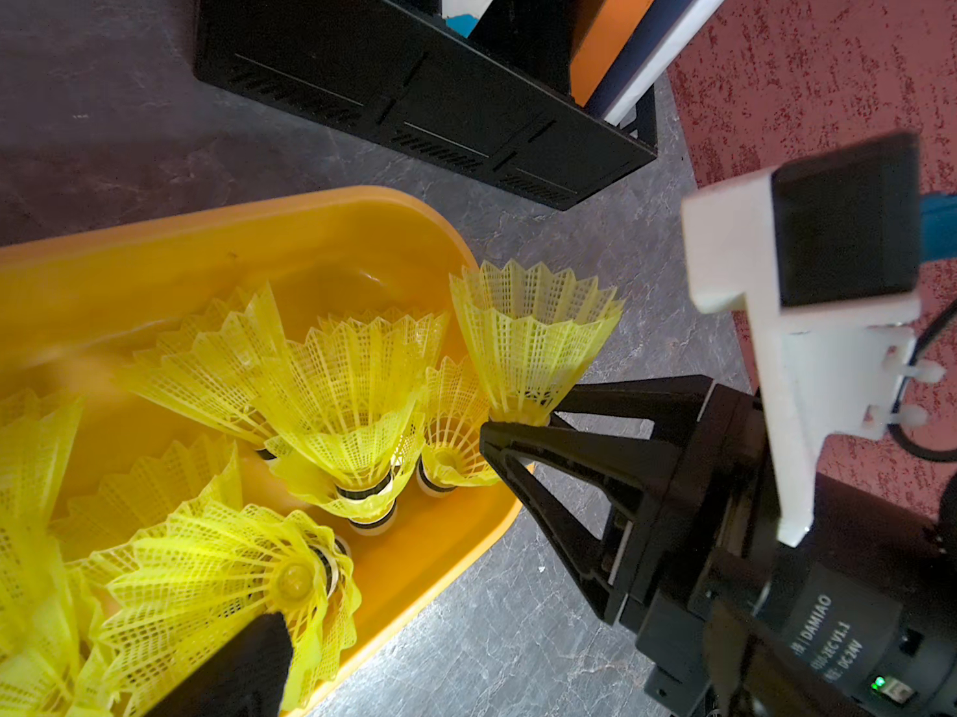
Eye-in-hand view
<question>is the shuttlecock at (x=536, y=320) more right than the gripper fingers
Options: Yes | No</question>
<answer>Yes</answer>
<question>fingertips—the shallow orange-yellow plastic storage box at (x=35, y=315) distance?
Options: 290 millimetres | 177 millimetres | 476 millimetres | 108 millimetres</question>
<answer>177 millimetres</answer>
<question>Along the gripper's pointing direction, how far is the fingertip plane from the shuttlecock at (x=536, y=320)?
Options: 168 millimetres | 41 millimetres | 83 millimetres</question>
<answer>83 millimetres</answer>
